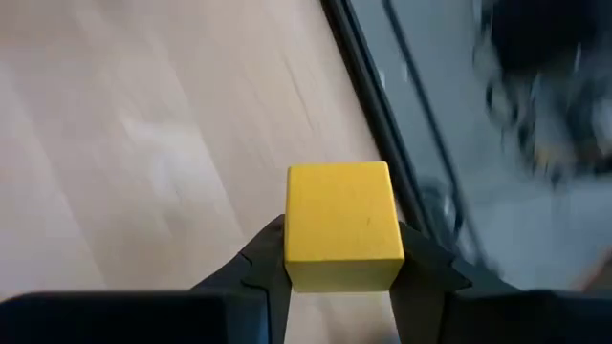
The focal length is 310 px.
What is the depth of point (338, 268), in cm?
7.8
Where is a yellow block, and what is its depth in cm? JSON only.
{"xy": [342, 225], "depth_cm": 7.9}
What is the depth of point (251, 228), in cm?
24.5
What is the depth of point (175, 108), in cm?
22.9
